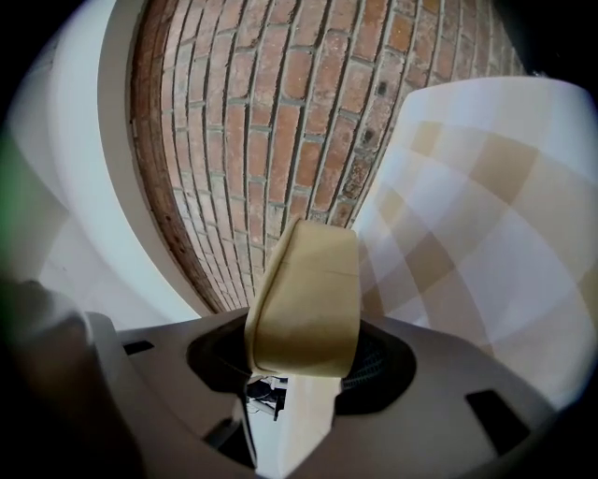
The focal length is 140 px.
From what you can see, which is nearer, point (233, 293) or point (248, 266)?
point (248, 266)

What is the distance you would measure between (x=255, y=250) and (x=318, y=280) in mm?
481

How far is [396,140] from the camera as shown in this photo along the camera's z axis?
0.124 m

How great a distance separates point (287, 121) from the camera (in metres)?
0.252

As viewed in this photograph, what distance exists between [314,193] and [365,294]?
0.280 m

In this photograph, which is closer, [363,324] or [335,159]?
[363,324]

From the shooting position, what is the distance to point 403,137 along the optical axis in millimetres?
111

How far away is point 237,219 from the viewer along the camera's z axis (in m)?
0.438

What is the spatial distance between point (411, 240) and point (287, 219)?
0.351 metres

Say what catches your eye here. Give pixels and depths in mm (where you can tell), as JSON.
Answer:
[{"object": "container", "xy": [305, 299], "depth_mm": 70}, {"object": "tablecloth", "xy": [467, 215]}]

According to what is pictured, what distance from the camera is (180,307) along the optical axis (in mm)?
792

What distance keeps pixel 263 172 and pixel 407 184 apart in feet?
1.050

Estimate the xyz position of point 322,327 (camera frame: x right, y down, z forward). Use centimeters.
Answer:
(1.1, 4.4, 6.3)

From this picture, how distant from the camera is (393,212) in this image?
0.123m

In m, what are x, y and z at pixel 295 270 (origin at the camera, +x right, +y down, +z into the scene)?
(-0.003, 0.018, 0.078)

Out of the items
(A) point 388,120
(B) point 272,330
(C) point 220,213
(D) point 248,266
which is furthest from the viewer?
(D) point 248,266

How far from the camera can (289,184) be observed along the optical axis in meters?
0.347

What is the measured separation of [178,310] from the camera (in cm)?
81.7
